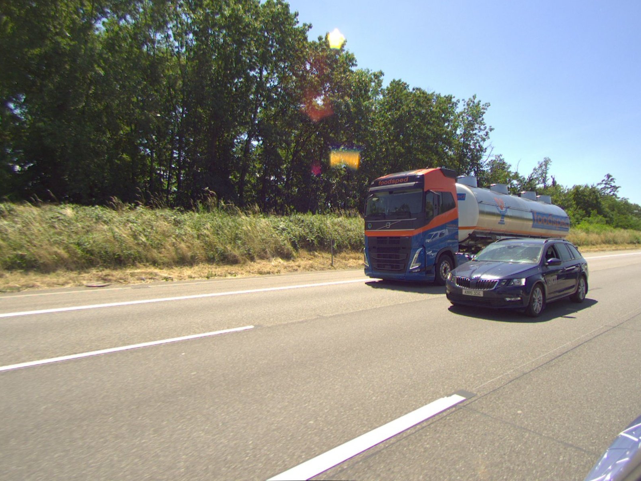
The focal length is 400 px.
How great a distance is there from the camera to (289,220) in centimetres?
2105

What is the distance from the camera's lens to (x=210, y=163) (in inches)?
1145

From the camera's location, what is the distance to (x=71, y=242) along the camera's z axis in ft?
41.9

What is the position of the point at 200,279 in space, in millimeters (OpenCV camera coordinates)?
(-4121, 1279, 13580)

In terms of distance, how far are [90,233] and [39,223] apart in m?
1.52

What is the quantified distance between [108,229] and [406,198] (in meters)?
10.9

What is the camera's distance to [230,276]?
14471mm

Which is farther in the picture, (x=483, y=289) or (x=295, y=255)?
(x=295, y=255)

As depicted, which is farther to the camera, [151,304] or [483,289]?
[151,304]

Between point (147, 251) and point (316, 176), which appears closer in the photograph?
point (147, 251)

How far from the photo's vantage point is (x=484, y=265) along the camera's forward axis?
833cm

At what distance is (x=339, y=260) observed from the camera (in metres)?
19.4

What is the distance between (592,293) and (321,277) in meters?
8.03

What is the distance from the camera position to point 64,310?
7.81 meters

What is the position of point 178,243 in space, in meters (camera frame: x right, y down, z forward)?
(-5.38, 0.10, 14.93)

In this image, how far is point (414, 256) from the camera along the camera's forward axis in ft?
40.2

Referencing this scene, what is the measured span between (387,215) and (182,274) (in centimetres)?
723

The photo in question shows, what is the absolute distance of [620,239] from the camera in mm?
57877

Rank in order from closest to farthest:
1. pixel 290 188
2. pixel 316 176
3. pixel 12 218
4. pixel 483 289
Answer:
pixel 483 289 → pixel 12 218 → pixel 316 176 → pixel 290 188

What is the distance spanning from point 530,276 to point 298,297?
500cm

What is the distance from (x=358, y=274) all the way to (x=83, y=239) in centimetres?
979

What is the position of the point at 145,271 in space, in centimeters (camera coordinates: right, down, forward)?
(-584, 101, 1317)

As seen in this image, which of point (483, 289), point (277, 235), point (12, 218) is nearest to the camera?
point (483, 289)
